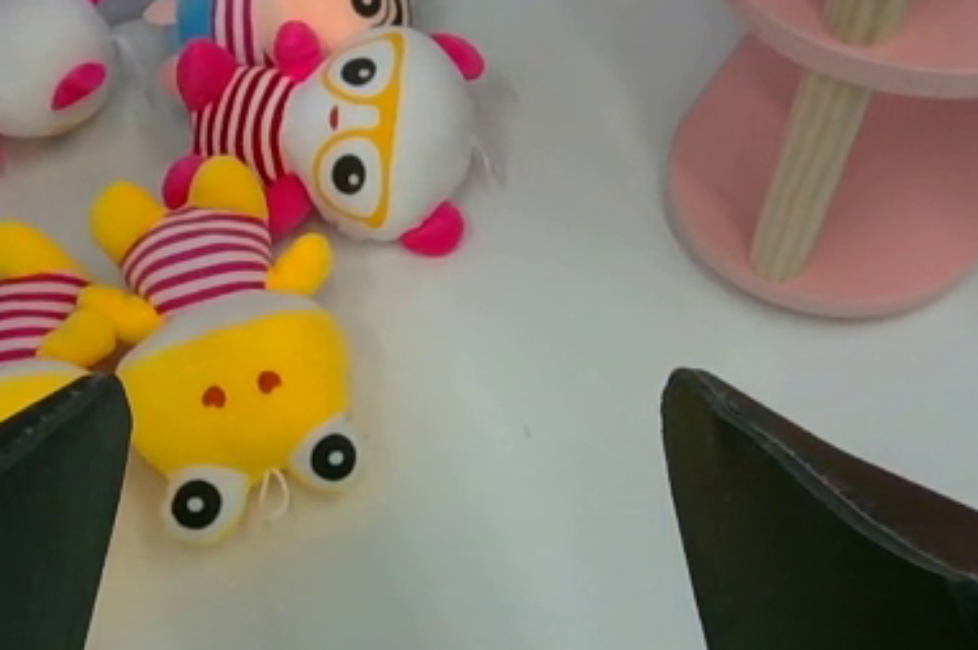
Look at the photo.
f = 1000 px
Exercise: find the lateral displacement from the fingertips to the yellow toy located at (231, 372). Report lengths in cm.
left: 7.6 cm
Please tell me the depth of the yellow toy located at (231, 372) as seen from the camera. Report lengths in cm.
47.9 cm
